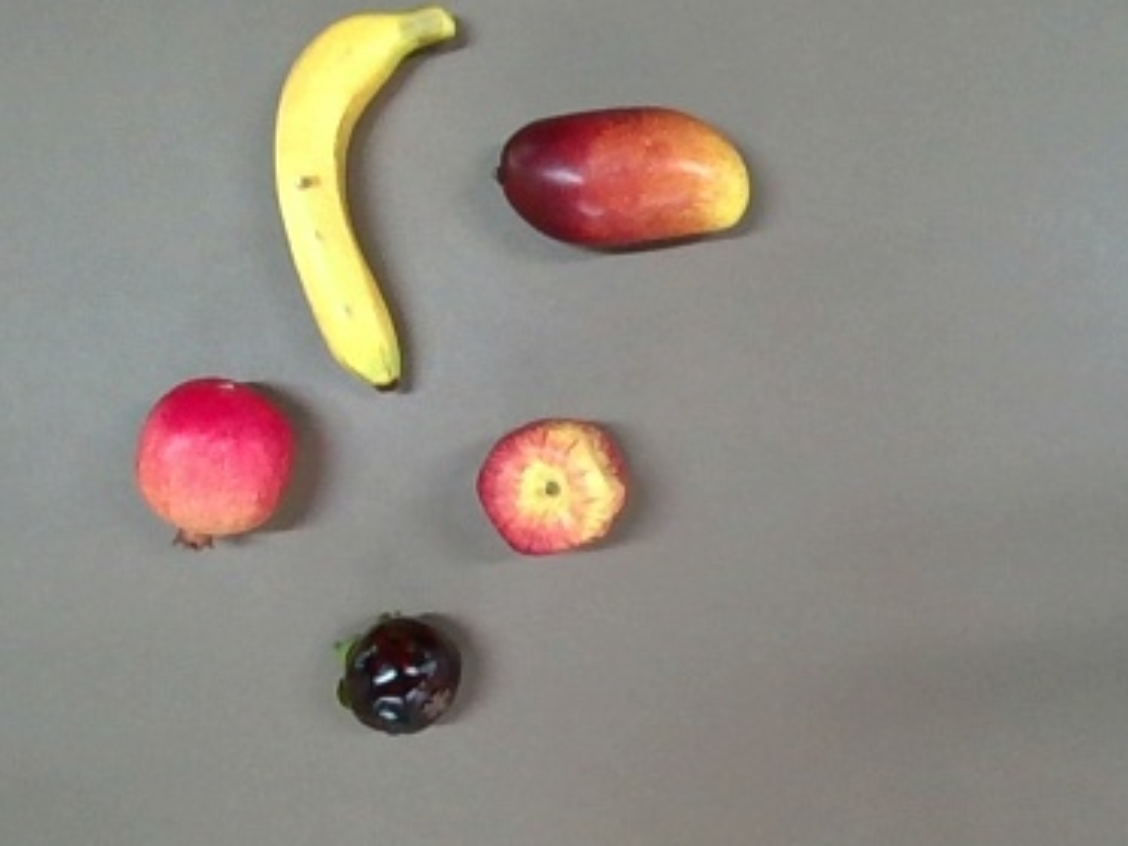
Find the true width of the oblong red-and-yellow mango-like fruit @ <623, 174>. I need it in meters. A rough figure will do. Reply in plain English. Answer: For the oblong red-and-yellow mango-like fruit @ <623, 174>, the width is 0.07 m.
Let me know the length of the oblong red-and-yellow mango-like fruit @ <623, 174>. I need it in meters. A rough figure will do. Reply in plain English. Answer: The actual length of the oblong red-and-yellow mango-like fruit @ <623, 174> is close to 0.12 m.
Edge to edge, how wide is the small dark fruit @ <398, 668>? I need it in meters. A rough figure will do. Reply in plain English. Answer: The width across the small dark fruit @ <398, 668> works out to 0.06 m.
I need the width of the plain red round fruit @ <216, 441>. I need it in meters. A rough figure will do. Reply in plain English. Answer: In reality, the plain red round fruit @ <216, 441> is 0.07 m wide.
Along the viewing direction, how far away is the banana? I need it in meters. A rough figure will do. Reply in plain English. Answer: The banana appears at a camera distance of 0.58 m.
How far apart, point to point, are the banana @ <338, 74> and the oblong red-and-yellow mango-like fruit @ <623, 174>? I need it in meters. A rough figure will do. Reply in plain English. Answer: distance from the banana @ <338, 74> to the oblong red-and-yellow mango-like fruit @ <623, 174> is roughly 0.15 m
